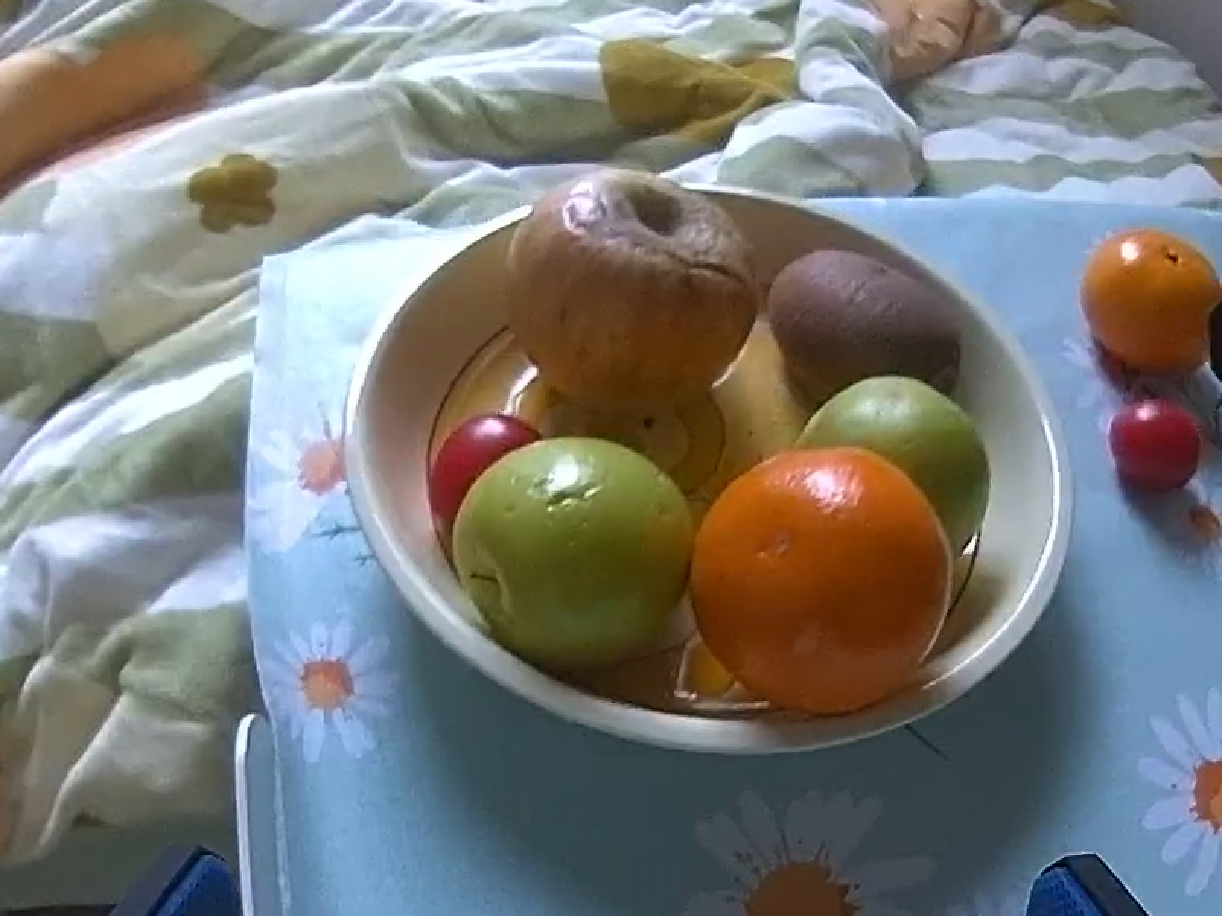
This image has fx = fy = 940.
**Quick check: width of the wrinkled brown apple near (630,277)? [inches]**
I'd estimate 2.7 in.

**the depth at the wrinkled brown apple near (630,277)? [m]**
Its depth is about 0.227 m.

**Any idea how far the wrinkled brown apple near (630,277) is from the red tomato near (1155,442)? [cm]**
Just about 18.0 cm.

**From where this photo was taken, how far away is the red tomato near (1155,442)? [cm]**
It's about 27.3 cm away.

